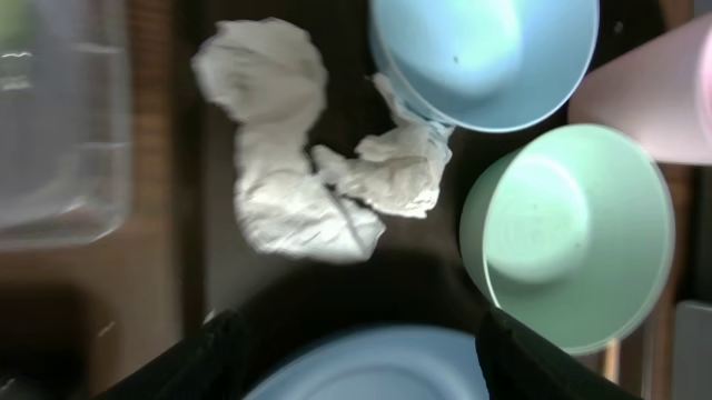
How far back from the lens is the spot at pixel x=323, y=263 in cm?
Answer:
20.4
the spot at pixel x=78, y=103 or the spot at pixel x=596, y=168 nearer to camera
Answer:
spot at pixel x=78, y=103
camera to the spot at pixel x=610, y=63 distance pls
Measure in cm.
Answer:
20.9
